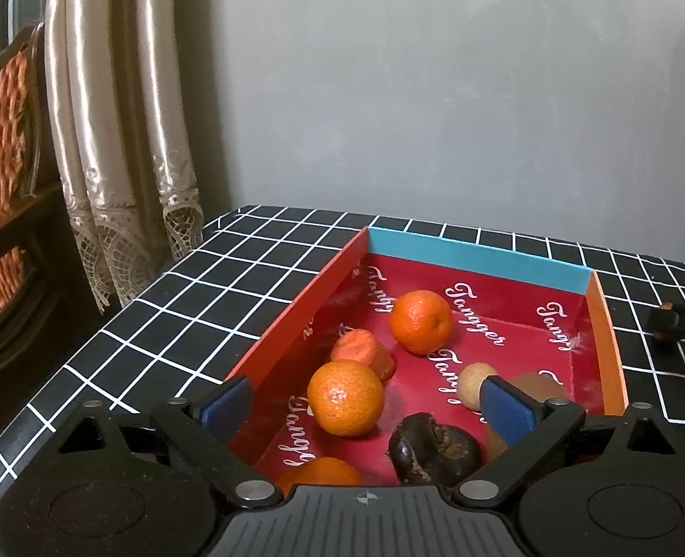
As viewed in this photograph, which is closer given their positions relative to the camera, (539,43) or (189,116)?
(539,43)

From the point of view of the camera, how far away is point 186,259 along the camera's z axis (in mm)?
370

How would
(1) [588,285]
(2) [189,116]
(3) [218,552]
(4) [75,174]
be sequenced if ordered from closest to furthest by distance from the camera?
(3) [218,552]
(1) [588,285]
(4) [75,174]
(2) [189,116]

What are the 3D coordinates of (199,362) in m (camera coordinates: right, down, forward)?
(-0.098, 0.057, 0.245)

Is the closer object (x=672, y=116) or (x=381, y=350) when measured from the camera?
(x=381, y=350)

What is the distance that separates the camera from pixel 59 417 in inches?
7.71

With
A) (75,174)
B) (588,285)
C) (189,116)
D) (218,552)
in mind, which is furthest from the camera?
(189,116)

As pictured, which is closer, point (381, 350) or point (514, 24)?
point (381, 350)

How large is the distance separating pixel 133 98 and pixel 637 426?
575mm

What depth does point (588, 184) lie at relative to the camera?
36.4cm

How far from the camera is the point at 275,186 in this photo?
0.527m

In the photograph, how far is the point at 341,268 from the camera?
0.243 meters

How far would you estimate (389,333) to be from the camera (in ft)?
0.858

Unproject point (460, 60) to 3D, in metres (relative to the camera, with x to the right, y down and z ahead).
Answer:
(0.126, -0.241, 0.357)

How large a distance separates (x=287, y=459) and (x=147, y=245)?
43.4cm

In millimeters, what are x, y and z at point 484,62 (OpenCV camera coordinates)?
(150, -237, 349)

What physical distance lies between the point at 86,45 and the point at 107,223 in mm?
242

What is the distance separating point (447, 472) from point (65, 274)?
0.660 metres

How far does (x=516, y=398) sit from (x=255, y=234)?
0.354 m

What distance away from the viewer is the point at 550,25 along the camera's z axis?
29.7 cm

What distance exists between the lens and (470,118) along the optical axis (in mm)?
386

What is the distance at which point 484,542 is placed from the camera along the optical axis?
0.147ft

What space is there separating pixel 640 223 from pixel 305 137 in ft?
1.433
